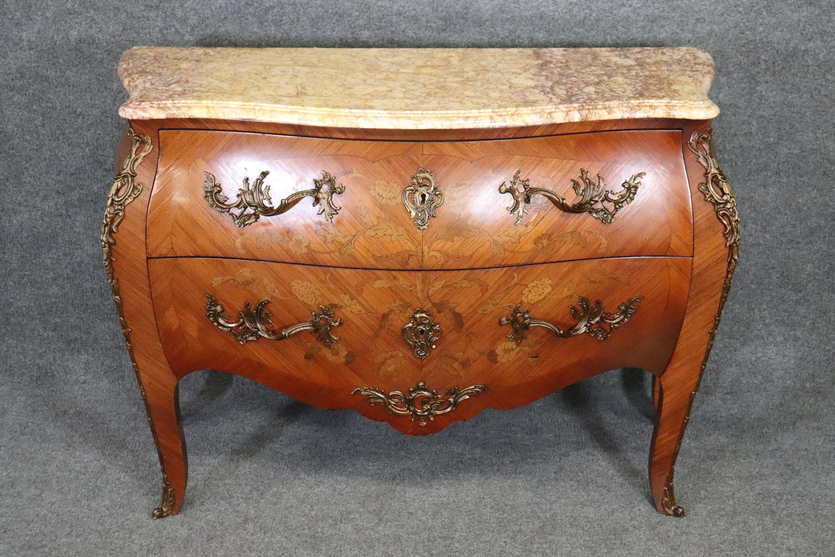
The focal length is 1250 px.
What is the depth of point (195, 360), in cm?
254.2
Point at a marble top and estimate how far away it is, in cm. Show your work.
Position in the image: (415, 84)
Opposite edges: (123, 80), (707, 84)
Size in the image = √((707 − 123)² + (84 − 80)²) = 584 px
Physical size ≈ 112.2 cm
Distance = focal length × physical size / size in the image = 1250 × 112.2 / 584 = 240.2 cm
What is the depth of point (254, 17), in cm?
286.7
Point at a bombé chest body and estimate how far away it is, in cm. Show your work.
Position in the image: (418, 229)
Opposite edges: (108, 229), (734, 229)
Size in the image = 734 − 108 = 626 px
Physical size ≈ 119.9 cm
Distance = focal length × physical size / size in the image = 1250 × 119.9 / 626 = 239.4 cm
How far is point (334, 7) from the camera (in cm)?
285.9
